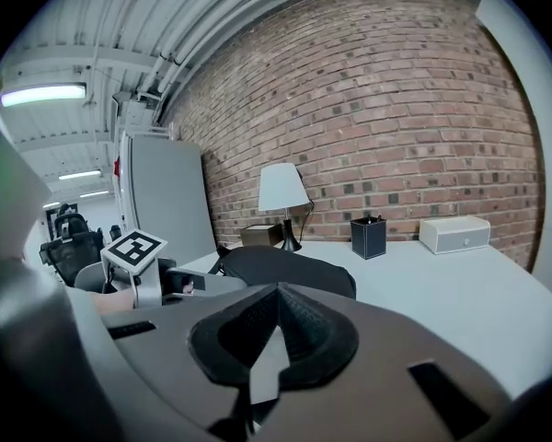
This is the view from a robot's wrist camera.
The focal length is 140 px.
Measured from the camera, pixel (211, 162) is 99.7 centimeters away.
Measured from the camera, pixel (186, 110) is 110.7 centimeters away.
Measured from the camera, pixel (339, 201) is 57.8 centimeters away.
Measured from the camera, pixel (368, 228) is 37.7 centimeters away.
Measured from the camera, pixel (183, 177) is 85.2 centimeters away.
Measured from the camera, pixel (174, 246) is 80.8 centimeters away.
